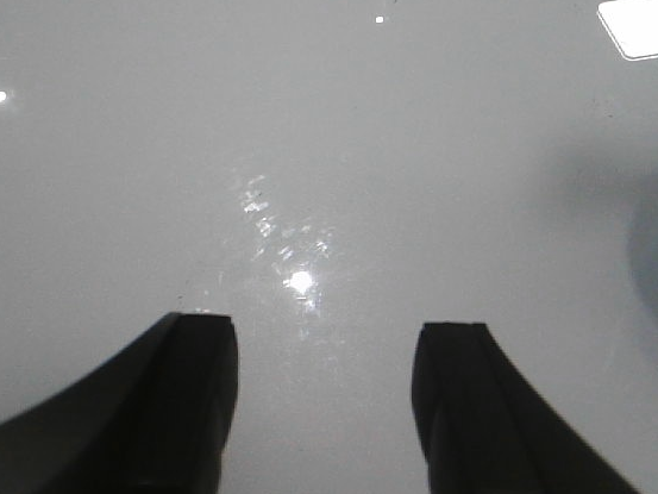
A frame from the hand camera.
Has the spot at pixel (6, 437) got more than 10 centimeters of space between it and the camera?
no
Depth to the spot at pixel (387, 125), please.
47.1 centimeters
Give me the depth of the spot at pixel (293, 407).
35.5 centimeters
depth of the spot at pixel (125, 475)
7.9 centimeters
